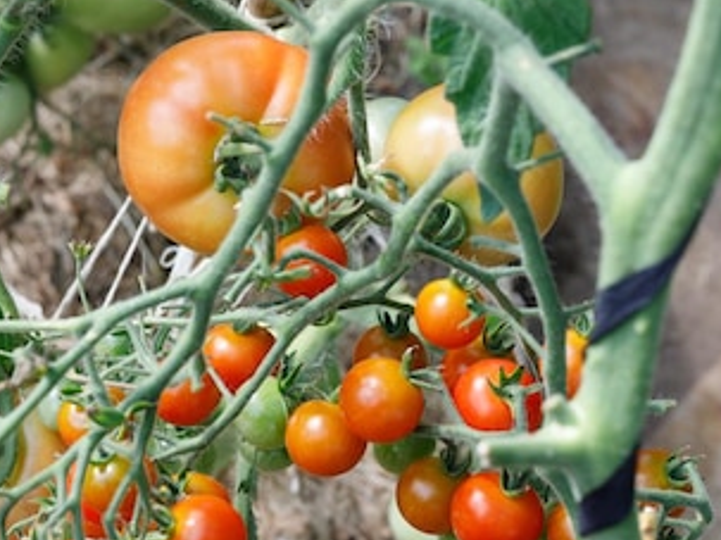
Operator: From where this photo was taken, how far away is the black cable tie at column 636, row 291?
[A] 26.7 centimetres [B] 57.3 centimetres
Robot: B
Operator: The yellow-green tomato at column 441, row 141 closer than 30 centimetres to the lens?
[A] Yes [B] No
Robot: B
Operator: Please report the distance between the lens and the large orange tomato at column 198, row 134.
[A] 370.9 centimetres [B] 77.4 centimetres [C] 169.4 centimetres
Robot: B
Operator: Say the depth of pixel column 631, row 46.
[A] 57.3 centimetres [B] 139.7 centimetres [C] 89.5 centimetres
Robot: B
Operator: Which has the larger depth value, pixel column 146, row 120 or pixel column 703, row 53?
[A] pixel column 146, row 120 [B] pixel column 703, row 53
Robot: A
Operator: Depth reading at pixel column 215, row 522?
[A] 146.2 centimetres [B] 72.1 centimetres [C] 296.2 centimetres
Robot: B
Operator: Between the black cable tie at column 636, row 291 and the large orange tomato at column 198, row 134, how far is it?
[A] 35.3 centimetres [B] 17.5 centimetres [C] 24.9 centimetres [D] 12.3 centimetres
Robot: C
